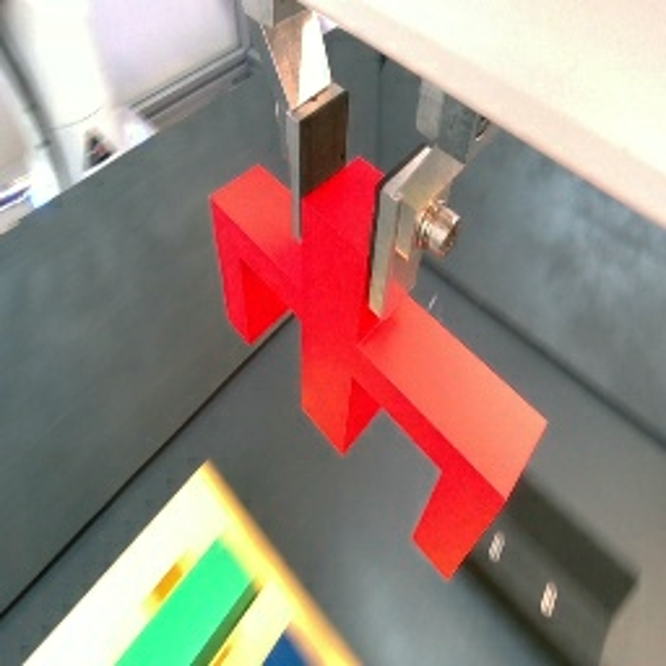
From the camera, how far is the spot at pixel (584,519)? 39.2 centimeters
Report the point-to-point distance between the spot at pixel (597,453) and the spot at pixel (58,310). 54.7 centimeters
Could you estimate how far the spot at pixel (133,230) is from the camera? 41.1 centimeters
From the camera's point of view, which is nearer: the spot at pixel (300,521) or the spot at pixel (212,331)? the spot at pixel (300,521)
